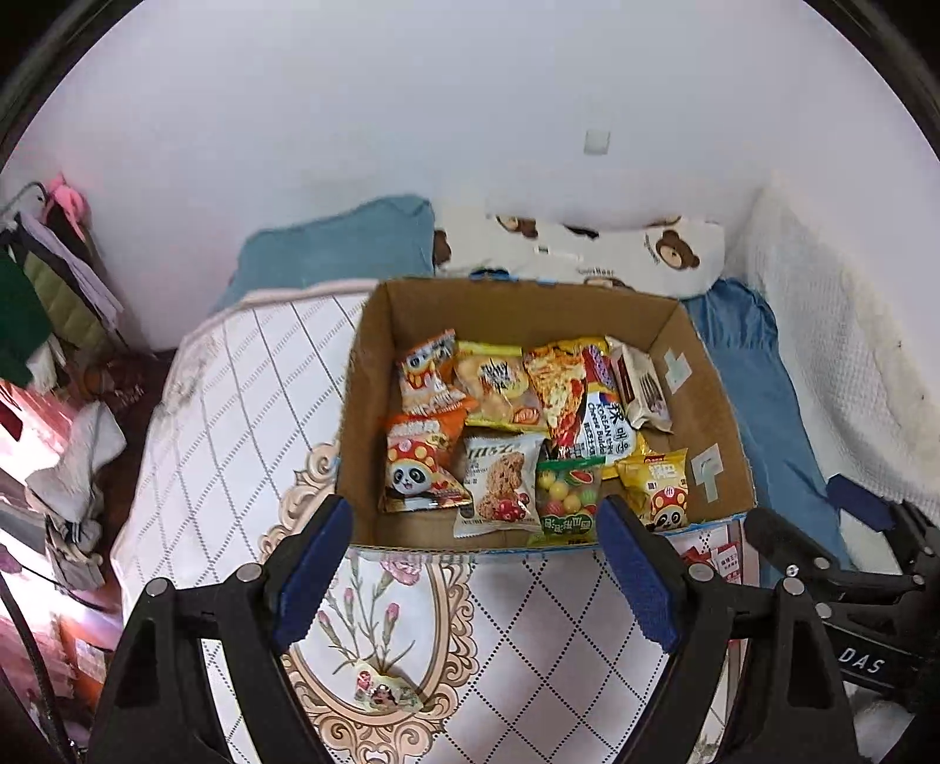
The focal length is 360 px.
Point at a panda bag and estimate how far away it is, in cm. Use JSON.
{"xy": [419, 481], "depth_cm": 28.3}
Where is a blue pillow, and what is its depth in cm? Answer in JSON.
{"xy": [386, 237], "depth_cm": 97.4}
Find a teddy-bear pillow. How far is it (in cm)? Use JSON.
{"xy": [670, 258], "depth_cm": 92.9}
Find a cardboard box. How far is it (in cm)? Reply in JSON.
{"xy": [406, 311], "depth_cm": 35.3}
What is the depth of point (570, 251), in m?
1.011
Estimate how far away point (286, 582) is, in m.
0.068
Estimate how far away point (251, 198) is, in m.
0.916
